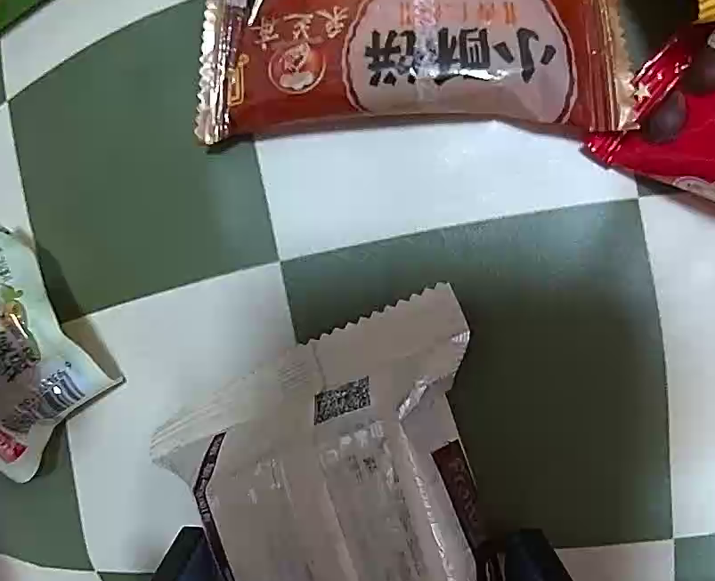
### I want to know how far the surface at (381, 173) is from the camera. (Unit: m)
0.126 m.

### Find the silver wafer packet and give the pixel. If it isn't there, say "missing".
(355, 558)

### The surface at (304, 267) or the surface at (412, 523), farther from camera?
The surface at (304, 267).

